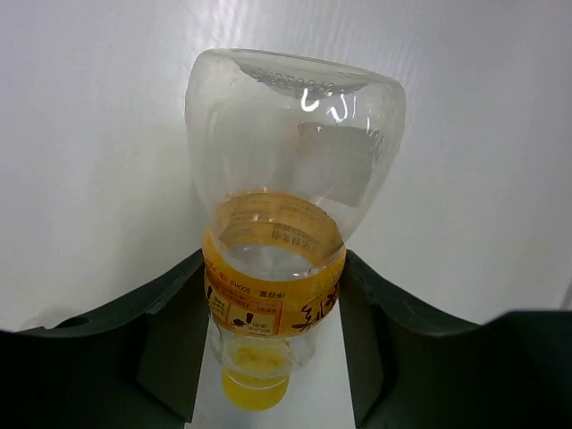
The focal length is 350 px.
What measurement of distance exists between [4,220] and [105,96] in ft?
0.26

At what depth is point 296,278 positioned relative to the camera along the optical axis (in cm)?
11.1

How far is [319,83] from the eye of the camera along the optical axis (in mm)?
188

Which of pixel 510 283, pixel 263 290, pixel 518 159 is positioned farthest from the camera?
pixel 510 283

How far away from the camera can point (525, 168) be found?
0.23m

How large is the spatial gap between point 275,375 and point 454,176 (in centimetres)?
15.8

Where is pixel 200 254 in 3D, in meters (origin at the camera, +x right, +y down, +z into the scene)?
(-0.035, 0.016, 0.138)

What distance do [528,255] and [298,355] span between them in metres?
0.19

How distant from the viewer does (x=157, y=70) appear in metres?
0.17

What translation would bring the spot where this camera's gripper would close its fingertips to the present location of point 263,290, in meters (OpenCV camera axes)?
(-0.002, 0.005, -0.039)

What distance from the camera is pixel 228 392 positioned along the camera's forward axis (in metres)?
0.16

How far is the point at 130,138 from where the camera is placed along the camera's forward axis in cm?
17.5

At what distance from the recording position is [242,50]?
0.580 ft

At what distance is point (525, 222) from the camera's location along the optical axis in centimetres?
23.4

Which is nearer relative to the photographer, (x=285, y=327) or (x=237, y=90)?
(x=285, y=327)

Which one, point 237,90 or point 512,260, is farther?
point 512,260

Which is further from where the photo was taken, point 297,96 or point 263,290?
point 297,96

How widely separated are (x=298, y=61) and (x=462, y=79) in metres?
0.10

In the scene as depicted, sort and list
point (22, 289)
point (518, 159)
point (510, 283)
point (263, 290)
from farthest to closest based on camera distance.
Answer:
point (510, 283), point (518, 159), point (22, 289), point (263, 290)

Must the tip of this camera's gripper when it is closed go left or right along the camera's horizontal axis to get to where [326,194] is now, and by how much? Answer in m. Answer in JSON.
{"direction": "right", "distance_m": 0.028}

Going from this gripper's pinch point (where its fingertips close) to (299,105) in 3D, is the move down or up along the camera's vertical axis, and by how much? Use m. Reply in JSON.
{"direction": "up", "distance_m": 0.078}

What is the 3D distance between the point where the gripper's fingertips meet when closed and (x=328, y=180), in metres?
0.07

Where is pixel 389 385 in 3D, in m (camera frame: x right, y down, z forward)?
(0.021, 0.036, 0.073)

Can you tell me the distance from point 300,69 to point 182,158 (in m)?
0.08

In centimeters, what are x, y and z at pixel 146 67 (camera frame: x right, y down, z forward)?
(-7.0, -7.2, 17.0)

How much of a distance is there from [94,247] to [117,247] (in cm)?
1.1

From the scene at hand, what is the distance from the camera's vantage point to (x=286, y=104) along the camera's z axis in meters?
0.19
